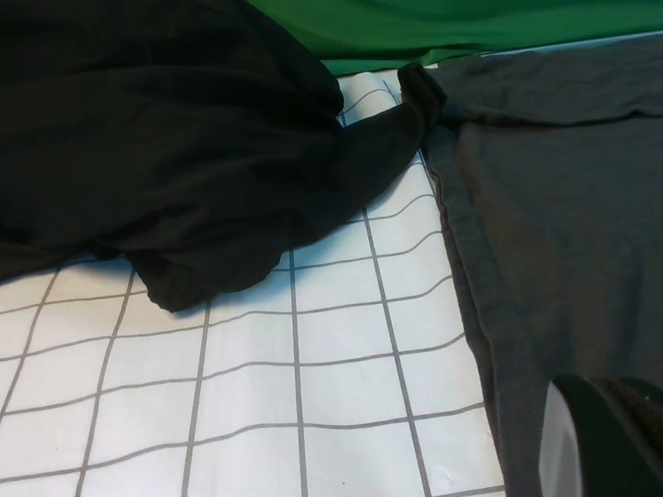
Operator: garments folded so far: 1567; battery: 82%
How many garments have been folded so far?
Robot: So far, 1567 garments have been folded.
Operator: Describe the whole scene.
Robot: Dark pieces of cloth lie on a white fabric surface marked with a grid of dark lines. One bunched black piece is on the left and a flatter dark grey one is on the right. Green material runs along the top, and part of what looks like the gripper shows in the bottom right corner.
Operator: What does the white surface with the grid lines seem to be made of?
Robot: It seems to be made of fabric, like a sheet or cloth cover.
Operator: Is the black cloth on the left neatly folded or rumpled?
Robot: Rumpled
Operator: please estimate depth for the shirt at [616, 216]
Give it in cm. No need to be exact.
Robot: 38
